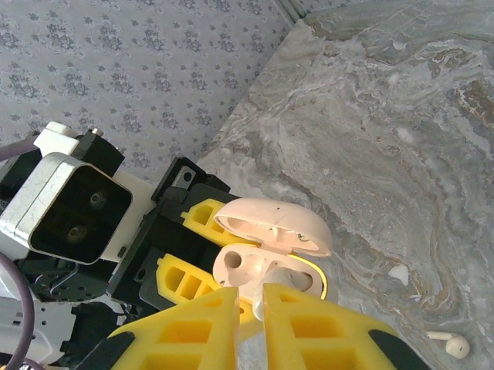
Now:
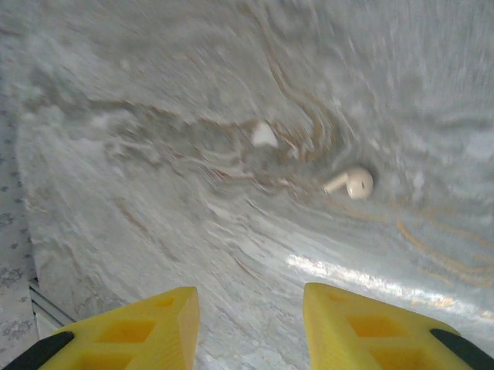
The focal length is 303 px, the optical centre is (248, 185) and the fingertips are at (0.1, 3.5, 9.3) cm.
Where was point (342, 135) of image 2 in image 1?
[460, 309]
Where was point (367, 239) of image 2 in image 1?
out of view
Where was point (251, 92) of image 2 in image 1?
[407, 243]
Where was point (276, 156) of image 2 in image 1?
[401, 291]
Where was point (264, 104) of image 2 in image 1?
[412, 256]
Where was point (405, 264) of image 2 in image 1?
out of view
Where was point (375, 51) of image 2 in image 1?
out of view
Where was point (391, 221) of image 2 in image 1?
out of view
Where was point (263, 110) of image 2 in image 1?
[409, 259]
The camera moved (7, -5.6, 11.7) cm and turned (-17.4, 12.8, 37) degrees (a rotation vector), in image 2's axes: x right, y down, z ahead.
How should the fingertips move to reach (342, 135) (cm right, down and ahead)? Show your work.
Match in image 1: (460, 309)
Lens distortion: small
Corrected for the turn = (460, 309) rotated by (17.4, -12.8, -37) degrees = (373, 98)
Disparity in y = 98 - 135 = -37 px
Pixels from centre = 98 - 185 = -87 px
Depth = (focal length · move down - pixels from centre · move ahead) / disparity = (303 · (-5.6) - (-87) · 11.7) / (-37) = (-1696.8 - (-1017.9)) / (-37) = -678.9 / (-37) = 18.3 cm
Right of the camera = (x - centre x) · depth / focal length = (342 - 248) · 18.3 / 303 = 5.7 cm
Down from the camera = (y - centre y) · depth / focal length = (135 - 185) · 18.3 / 303 = -3.0 cm
From the fingertips = (right, down, depth) - fingertips = (5.7, -3.0, 18.3) - (0.1, 3.5, 9.3) = (5.6, -6.5, 9.0) cm
Between the fingers? no
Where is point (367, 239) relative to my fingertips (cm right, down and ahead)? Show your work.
Match in image 1: out of view, so can't triangulate
Depth by eye ≈ 18.9 cm
Right of the camera = (x - centre x) · depth / focal length = (367 - 248) · 18.9 / 303 = 7.4 cm
Down from the camera = (y - centre y) · depth / focal length = (239 - 185) · 18.9 / 303 = 3.4 cm
From the fingertips = (right, down, depth) - fingertips = (7.4, 3.4, 18.9) - (0.1, 3.5, 9.3) = (7.3, -0.1, 9.6) cm
Between the fingers? no
